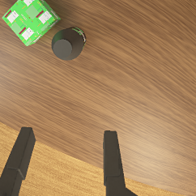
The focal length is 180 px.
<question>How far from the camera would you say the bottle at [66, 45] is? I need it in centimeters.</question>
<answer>Approximately 27.6 centimeters</answer>
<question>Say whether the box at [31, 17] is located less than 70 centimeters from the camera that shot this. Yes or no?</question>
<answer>Yes</answer>
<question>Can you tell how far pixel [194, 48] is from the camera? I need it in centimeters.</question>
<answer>Approximately 41.0 centimeters</answer>
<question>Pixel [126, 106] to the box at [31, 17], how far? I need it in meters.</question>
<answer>Approximately 0.314 meters</answer>
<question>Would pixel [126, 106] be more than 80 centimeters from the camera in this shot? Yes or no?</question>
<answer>No</answer>
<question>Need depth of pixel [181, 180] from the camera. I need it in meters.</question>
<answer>Approximately 0.606 meters</answer>
